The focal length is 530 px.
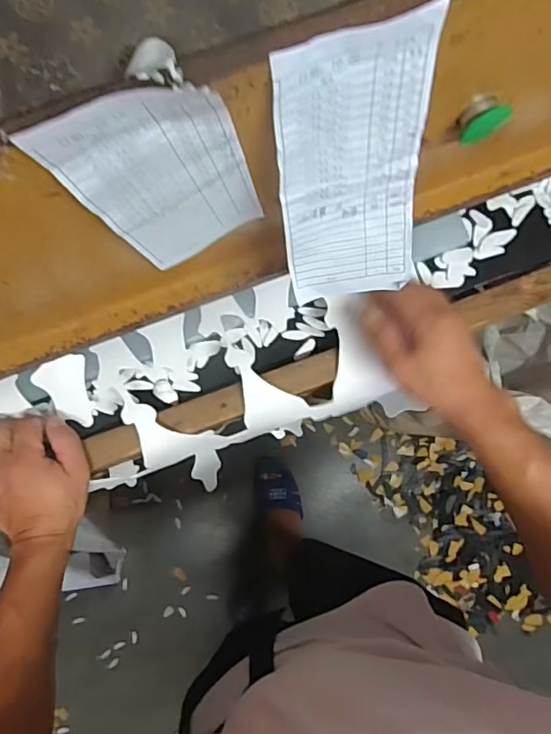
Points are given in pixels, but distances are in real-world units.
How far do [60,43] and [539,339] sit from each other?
115.1 centimetres

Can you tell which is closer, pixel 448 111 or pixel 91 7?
pixel 91 7

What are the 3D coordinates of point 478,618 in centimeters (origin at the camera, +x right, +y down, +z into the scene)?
(52.8, 65.8, 139.4)

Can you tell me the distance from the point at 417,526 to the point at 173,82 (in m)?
1.370

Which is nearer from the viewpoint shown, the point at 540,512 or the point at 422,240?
the point at 540,512

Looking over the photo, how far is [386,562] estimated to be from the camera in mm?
1421

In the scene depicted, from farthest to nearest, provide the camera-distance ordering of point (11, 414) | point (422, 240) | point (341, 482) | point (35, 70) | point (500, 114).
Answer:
point (341, 482), point (422, 240), point (11, 414), point (500, 114), point (35, 70)

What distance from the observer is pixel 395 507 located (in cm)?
143.3

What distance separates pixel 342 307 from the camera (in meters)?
0.559

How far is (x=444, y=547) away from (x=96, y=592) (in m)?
0.927

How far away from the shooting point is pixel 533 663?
50.67 inches

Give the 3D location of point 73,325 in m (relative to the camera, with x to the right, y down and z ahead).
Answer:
(-0.190, -0.038, 0.495)

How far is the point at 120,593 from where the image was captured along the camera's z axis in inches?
54.35

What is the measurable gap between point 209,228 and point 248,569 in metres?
1.170

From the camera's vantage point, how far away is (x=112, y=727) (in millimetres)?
1299

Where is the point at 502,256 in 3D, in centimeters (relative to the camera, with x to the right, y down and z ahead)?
(24.8, -12.1, 59.9)

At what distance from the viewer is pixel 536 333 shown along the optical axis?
1203 millimetres

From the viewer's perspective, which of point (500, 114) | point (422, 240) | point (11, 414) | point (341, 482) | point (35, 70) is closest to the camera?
point (35, 70)

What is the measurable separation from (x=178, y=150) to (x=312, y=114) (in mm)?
79

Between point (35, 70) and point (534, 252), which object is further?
point (534, 252)

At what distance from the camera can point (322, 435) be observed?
145.0 cm

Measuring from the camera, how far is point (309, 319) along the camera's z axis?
0.580 m

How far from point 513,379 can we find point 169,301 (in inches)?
36.12
